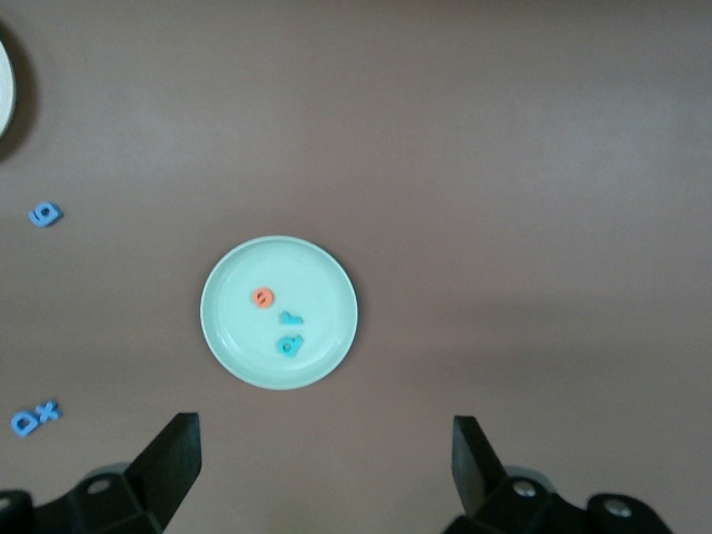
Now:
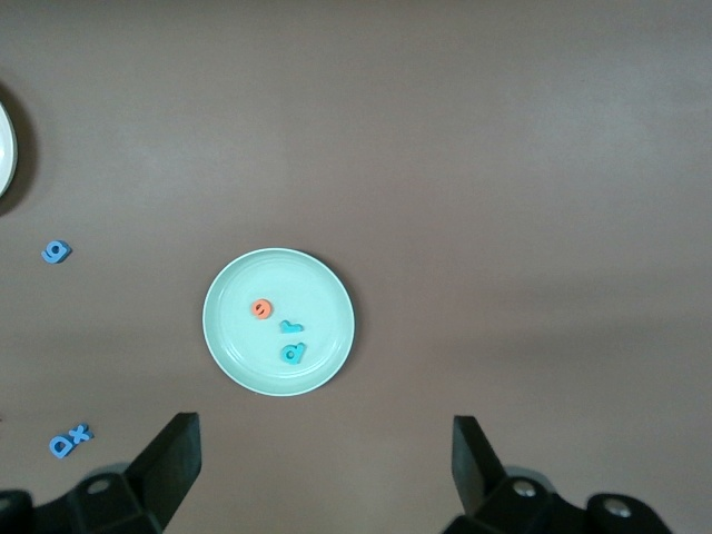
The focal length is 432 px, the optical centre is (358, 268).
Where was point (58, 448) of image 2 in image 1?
[20, 426]
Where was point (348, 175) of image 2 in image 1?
[367, 172]
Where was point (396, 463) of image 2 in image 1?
[380, 463]
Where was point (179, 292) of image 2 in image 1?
[177, 271]
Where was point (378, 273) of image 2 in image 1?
[385, 273]
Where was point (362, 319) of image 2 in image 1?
[363, 317]
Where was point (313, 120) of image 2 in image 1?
[338, 113]
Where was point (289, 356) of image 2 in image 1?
[285, 349]
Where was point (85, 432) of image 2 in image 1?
[53, 410]
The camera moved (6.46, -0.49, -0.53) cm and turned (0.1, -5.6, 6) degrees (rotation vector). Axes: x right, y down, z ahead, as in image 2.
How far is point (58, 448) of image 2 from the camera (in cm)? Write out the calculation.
Match in image 1: (20, 426)
Lens distortion: small
With the camera's turn undone = (20, 426) rotated by (-0.1, 5.6, -6) degrees = (100, 447)
Disparity in x = 100 - 58 = 42 px
Pixels from centre = 100 - 358 = -258 px
Depth = (focal length * move right - pixels from centre * move ahead) / disparity = (432 * 6.46 - (-258) * (-0.53)) / 42 = (2790.72 - 136.74) / 42 = 2653.98 / 42 = 63.2 cm
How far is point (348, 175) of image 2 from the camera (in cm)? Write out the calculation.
Match in image 1: (367, 172)
Lens distortion: small
With the camera's turn undone = (367, 172) rotated by (-0.1, 5.6, -6) degrees = (399, 170)
Disparity in x = 399 - 348 = 51 px
Pixels from centre = 399 - 358 = 41 px
Depth = (focal length * move right - pixels from centre * move ahead) / disparity = (432 * 6.46 - 41 * (-0.53)) / 51 = (2790.72 - (-21.73)) / 51 = 2812.45 / 51 = 55.1 cm
